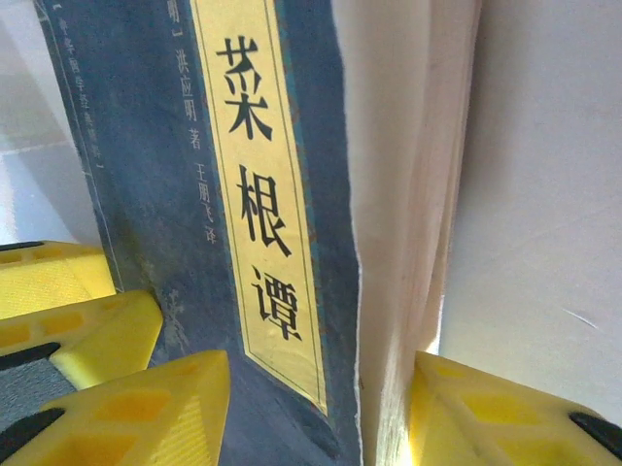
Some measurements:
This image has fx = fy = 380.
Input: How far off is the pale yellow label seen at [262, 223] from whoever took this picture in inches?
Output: About 3.2in.
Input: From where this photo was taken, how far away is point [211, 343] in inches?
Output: About 4.7in.
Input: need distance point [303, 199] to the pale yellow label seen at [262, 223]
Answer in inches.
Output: About 0.6in.
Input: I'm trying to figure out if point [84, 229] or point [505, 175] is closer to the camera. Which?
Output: Point [505, 175].
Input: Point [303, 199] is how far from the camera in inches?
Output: About 2.8in.
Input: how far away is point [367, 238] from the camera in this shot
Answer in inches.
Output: About 2.6in.
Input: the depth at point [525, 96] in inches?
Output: About 2.7in.
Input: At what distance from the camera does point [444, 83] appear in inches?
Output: About 2.4in.
